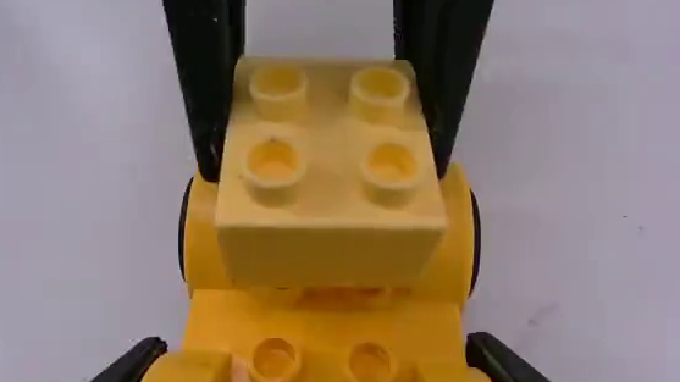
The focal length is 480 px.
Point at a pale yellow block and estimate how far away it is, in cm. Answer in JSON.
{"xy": [332, 250], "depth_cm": 7.0}
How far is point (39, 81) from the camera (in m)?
0.17
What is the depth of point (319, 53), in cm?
17.7
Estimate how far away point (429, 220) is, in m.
0.07
